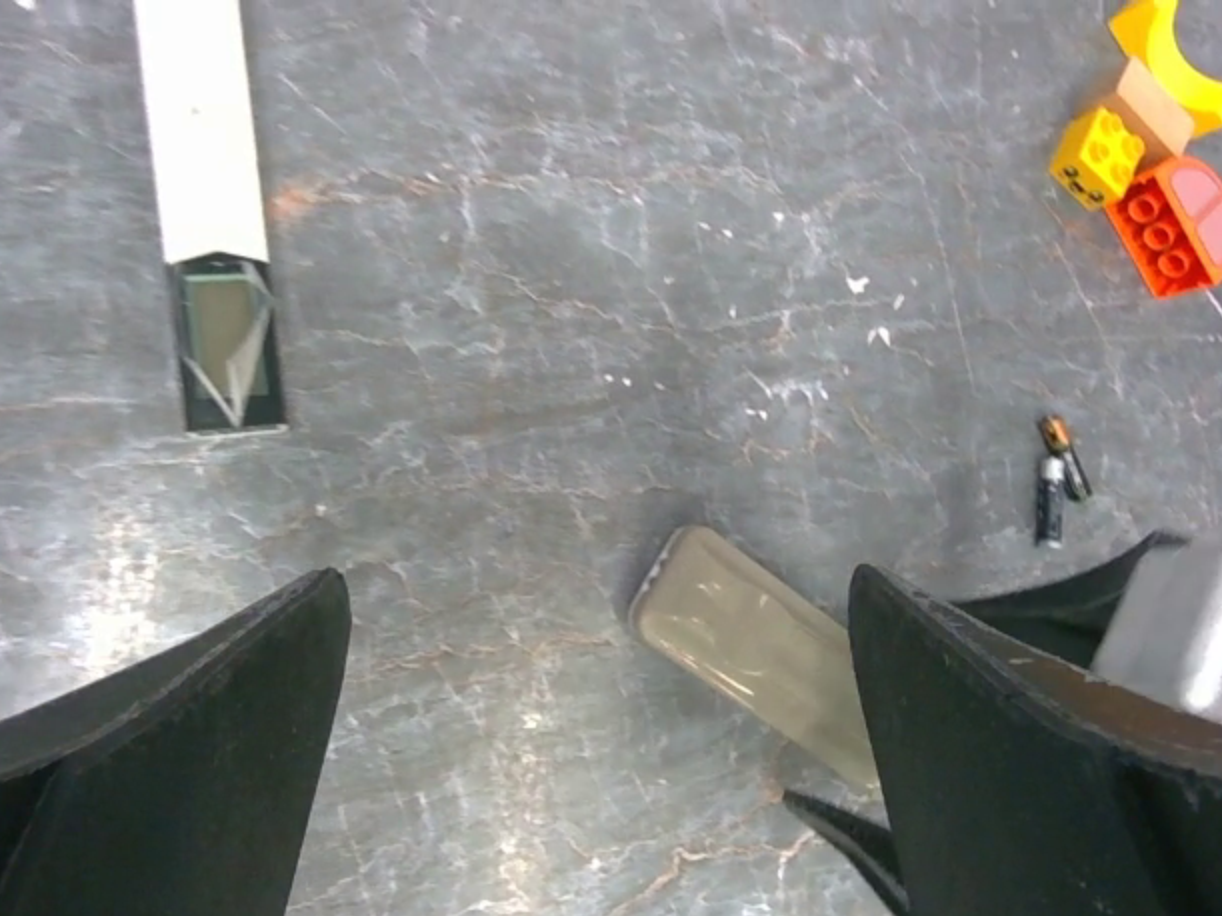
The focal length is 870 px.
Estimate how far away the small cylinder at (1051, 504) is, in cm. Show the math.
True span ≈ 4.2 cm
Edges: (1051, 457), (1051, 547)
Span in pixels = 547 - 457 = 90 px
Distance = focal length · true span / span in pixels = 870 · 4.2 / 90 = 40.6 cm
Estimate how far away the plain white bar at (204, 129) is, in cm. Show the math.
True span ≈ 2.9 cm
Edges: (150, 136), (252, 124)
Span in pixels = √((252 - 150)² + (136 - 124)²) = 103 px
Distance = focal length · true span / span in pixels = 870 · 2.9 / 103 = 24.5 cm
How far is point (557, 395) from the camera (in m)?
0.322
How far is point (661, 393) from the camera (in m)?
0.338
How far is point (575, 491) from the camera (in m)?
0.323
